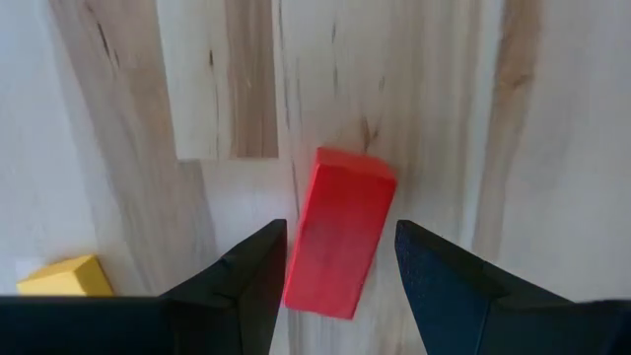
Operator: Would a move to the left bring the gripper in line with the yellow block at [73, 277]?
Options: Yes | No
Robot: Yes
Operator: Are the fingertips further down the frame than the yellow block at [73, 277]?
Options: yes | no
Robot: no
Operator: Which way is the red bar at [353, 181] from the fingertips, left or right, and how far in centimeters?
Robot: right: 0.2 cm
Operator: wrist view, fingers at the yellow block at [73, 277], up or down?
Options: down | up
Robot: down
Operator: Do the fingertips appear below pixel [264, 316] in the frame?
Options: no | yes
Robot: no
